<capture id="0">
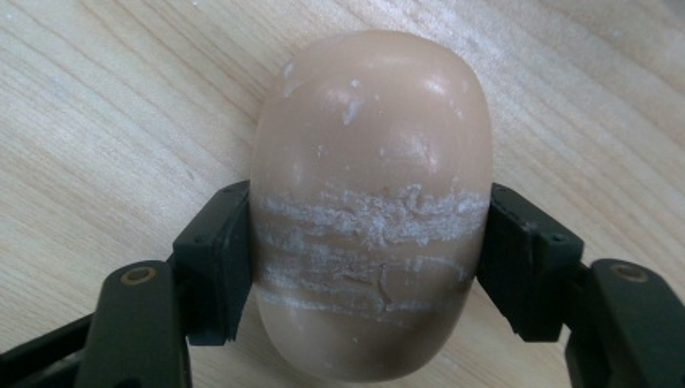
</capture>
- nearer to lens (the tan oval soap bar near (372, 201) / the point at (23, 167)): The tan oval soap bar near (372, 201)
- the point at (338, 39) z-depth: 7.1 cm
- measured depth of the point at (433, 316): 8.1 cm
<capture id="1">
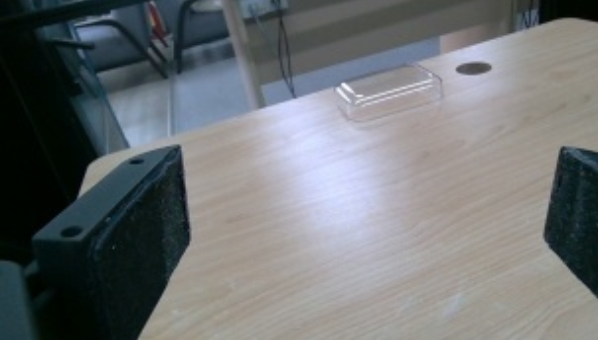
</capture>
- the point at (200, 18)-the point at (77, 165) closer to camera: The point at (77, 165)
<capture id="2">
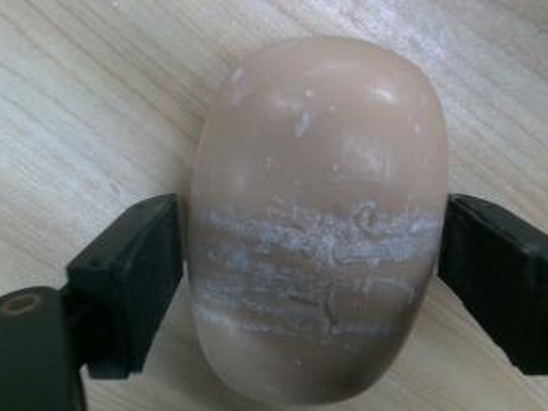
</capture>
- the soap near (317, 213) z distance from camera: 7.1 cm
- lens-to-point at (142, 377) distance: 12.0 cm
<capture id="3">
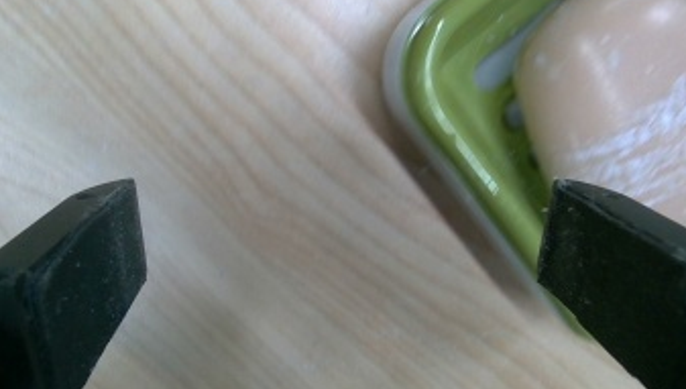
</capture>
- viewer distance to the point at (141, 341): 16.0 cm
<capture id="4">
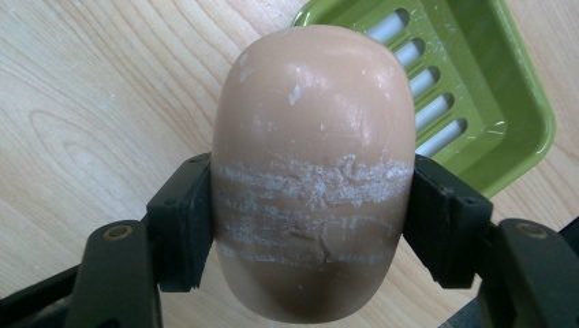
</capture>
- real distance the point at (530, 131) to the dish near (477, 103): 3.0 cm
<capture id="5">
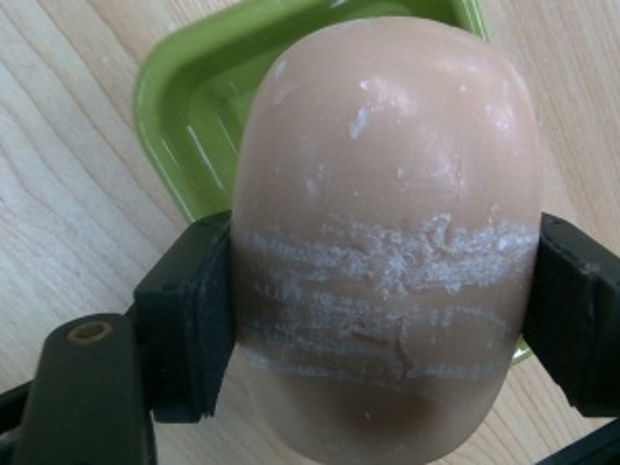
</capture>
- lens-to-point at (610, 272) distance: 6.8 cm
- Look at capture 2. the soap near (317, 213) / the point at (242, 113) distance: 2.4 cm
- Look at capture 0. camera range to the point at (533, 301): 7.2 cm
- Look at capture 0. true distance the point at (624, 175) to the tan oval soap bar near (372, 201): 8.4 cm
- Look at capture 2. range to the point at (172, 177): 10.0 cm
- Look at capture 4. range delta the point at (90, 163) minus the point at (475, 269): 8.7 cm
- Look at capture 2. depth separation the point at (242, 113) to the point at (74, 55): 2.1 cm
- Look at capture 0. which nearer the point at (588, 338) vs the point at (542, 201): The point at (588, 338)
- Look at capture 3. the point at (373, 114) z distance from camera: 15.0 cm
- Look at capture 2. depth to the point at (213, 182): 7.5 cm
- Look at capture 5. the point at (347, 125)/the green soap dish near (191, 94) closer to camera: The point at (347, 125)
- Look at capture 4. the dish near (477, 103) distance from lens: 17.0 cm
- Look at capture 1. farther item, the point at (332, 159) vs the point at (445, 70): The point at (445, 70)
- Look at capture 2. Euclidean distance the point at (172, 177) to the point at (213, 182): 2.9 cm
